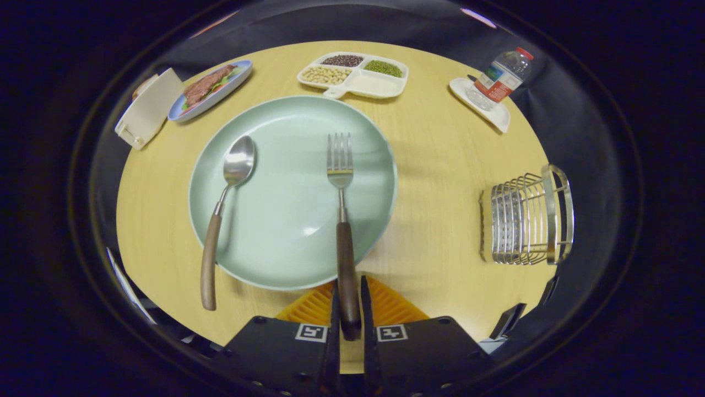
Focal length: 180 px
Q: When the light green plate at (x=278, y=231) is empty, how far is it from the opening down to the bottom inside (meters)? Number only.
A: 0.022
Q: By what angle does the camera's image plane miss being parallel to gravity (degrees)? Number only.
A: 77
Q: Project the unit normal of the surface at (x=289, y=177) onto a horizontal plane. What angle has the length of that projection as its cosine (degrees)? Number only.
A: 88
